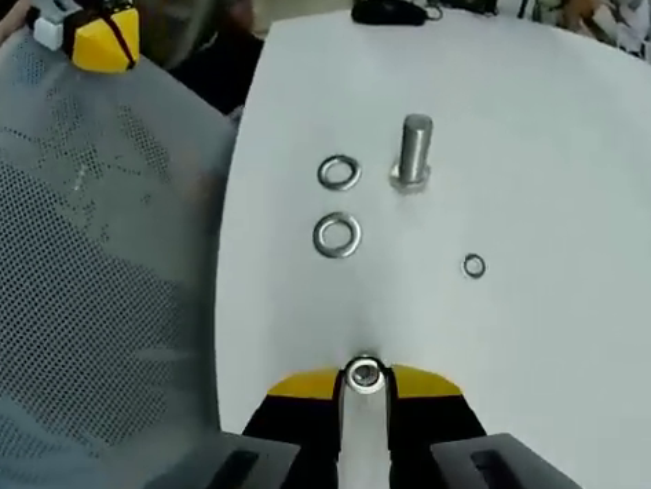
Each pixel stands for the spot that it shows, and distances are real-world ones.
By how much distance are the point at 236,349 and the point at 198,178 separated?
15.8 cm

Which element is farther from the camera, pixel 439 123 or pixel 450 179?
pixel 439 123

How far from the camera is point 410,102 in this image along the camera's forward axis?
0.263 m

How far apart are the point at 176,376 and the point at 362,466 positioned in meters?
0.159

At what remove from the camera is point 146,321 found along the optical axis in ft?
0.617

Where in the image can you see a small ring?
[474,266]

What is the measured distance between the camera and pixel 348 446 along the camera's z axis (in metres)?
0.165

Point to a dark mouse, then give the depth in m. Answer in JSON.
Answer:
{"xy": [388, 8], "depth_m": 0.316}

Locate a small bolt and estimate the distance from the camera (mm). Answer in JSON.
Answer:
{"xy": [366, 373], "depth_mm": 121}

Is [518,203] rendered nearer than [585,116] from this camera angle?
Yes

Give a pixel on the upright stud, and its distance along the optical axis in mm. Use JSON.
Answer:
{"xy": [413, 152], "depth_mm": 185}

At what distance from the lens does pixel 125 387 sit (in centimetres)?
15.5

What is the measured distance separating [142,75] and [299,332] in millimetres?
254

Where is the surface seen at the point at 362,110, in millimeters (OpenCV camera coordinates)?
(35, -133, 267)

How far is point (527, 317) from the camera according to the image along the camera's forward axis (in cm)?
17.4

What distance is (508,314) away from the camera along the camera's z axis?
0.585 feet

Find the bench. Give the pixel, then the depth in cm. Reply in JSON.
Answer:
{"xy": [581, 156], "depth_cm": 21.1}

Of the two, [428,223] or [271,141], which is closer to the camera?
[428,223]

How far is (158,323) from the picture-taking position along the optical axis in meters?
0.198

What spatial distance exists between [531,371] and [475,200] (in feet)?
0.476

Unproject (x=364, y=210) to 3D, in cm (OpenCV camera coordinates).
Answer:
(3.0, -2.7, 22.7)

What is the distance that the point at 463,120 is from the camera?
0.246 m
